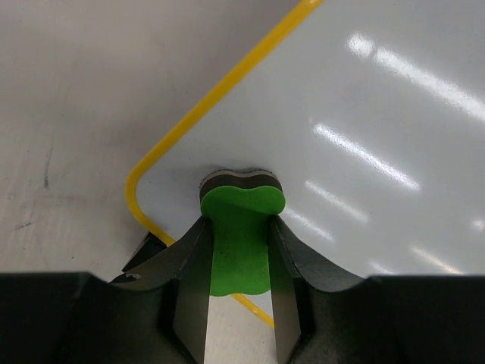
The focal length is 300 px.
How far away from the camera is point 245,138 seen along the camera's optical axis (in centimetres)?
13.8

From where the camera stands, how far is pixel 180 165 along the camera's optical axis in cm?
14.5

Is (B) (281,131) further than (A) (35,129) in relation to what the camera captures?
No

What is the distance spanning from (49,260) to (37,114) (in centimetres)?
8.5

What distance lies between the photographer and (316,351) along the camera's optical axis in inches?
2.40

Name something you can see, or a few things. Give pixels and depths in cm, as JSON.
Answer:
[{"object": "whiteboard", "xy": [364, 113], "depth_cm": 13.2}, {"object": "eraser", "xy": [241, 227], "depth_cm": 13.6}]

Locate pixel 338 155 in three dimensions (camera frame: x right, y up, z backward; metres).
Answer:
(0.045, 0.015, -0.141)

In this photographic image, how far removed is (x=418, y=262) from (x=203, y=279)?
0.120 meters

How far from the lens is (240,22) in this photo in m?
0.213

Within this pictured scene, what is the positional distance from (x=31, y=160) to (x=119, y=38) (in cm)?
9.1

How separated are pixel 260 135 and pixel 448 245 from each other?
0.111 metres

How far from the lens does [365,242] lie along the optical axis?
152mm

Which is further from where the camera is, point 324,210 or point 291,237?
point 324,210

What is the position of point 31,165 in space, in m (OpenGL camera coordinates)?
(-0.122, 0.012, -0.169)

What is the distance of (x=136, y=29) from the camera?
187mm

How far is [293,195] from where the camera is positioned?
151 mm

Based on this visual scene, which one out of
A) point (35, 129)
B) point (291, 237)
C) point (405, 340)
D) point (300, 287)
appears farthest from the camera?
point (35, 129)

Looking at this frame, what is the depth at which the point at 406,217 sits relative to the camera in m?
0.143
